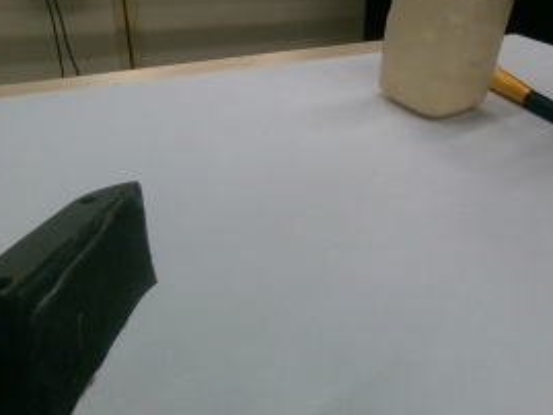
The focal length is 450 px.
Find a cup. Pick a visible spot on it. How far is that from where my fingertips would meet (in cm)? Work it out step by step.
Where the fingertips would meet: at (353, 198), depth ≈ 11.4 cm
Cup: at (449, 15), depth ≈ 34.1 cm
Ahead = object depth - fingertip depth = 34.1 - 11.4 = 22.7 cm
Right of the fingertips ≈ 9.3 cm
Down from the fingertips ≈ -12.6 cm
Straight-line distance = √(ahead² + right² + down²) = √(22.7² + 9.3² + (-12.6)²) = 27.6 cm
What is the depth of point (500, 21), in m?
0.362
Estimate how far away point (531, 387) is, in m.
0.180
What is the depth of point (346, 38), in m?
1.928
